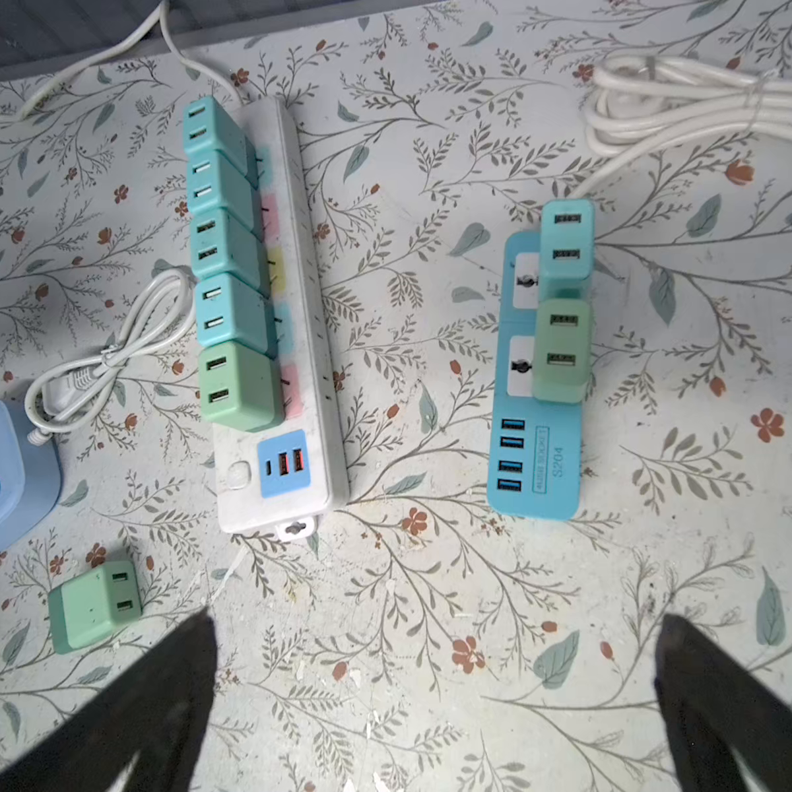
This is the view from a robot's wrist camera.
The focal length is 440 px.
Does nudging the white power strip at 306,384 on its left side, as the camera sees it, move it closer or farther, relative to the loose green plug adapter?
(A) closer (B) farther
B
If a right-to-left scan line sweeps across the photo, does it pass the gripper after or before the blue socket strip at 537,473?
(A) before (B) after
B
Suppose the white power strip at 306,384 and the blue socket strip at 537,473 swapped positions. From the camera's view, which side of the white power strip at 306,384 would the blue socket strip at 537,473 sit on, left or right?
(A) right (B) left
B
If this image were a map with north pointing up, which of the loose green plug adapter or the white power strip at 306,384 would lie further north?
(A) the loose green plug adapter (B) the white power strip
B
